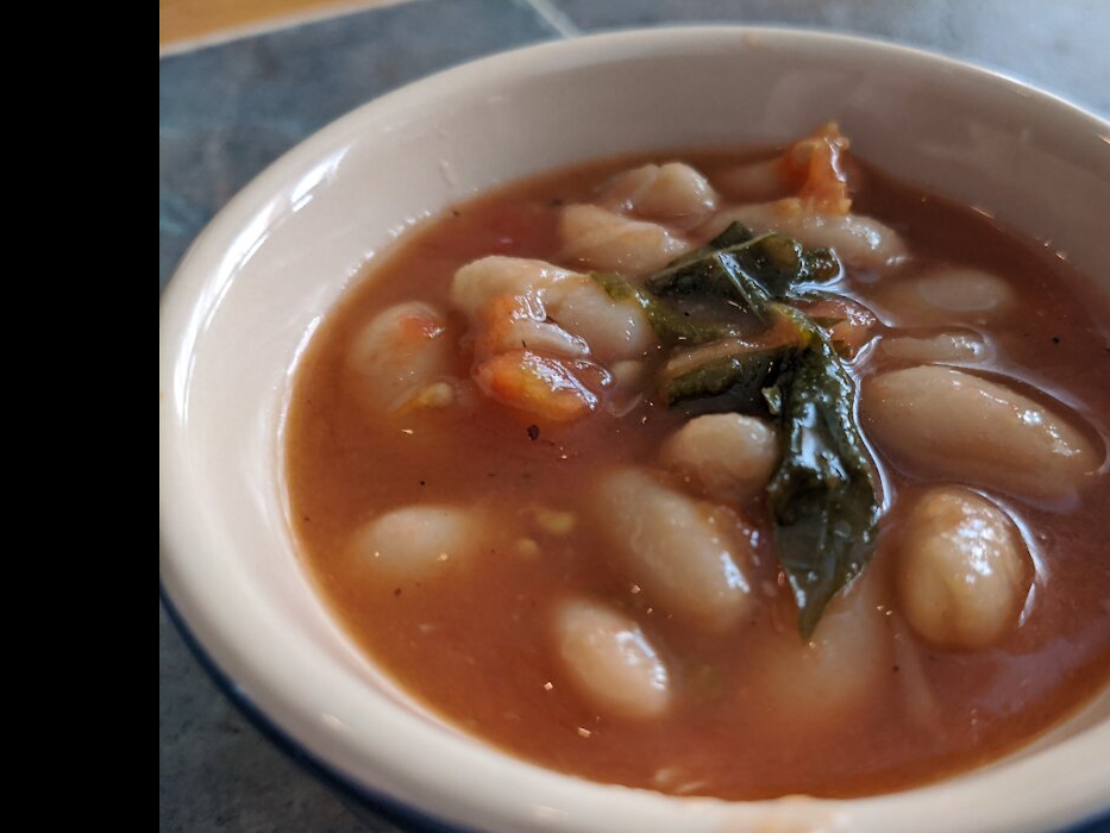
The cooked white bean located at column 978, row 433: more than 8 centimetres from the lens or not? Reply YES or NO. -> YES
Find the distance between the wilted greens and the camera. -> About 17.2 centimetres
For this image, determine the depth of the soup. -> About 16.3 centimetres
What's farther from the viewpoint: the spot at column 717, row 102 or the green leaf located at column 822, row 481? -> The spot at column 717, row 102
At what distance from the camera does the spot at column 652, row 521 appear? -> About 16.0 centimetres
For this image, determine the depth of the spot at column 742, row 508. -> About 16.4 centimetres
